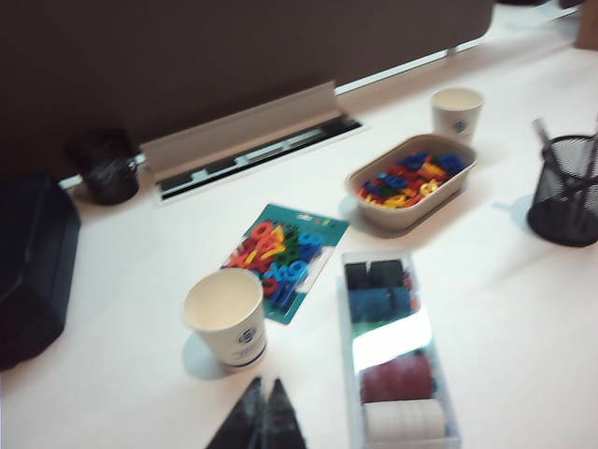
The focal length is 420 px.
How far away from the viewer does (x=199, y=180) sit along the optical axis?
0.70 m

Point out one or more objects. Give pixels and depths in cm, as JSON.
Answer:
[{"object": "worktop", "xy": [122, 375], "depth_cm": 44.1}, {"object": "paper cup", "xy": [226, 315], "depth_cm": 44.6}]

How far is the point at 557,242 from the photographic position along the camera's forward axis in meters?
0.50

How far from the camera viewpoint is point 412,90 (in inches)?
33.17

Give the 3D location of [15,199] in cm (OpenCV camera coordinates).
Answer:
(-37.9, -3.4, 55.3)

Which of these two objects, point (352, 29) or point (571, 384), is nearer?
point (571, 384)

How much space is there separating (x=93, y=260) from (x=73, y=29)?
0.32 m

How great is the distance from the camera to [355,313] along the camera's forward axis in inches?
16.35

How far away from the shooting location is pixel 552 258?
1.584 ft

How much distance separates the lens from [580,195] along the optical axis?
45.5 cm

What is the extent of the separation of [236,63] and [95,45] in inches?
8.49

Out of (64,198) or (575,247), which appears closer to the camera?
(575,247)

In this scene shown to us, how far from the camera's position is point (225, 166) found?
28.33 inches

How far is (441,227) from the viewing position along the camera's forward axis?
54.4 cm

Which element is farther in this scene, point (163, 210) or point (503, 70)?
point (503, 70)

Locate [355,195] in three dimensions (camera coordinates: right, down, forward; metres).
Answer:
(0.061, -0.038, 0.537)

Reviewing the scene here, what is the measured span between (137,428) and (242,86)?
0.56m

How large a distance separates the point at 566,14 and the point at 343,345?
1.07 metres
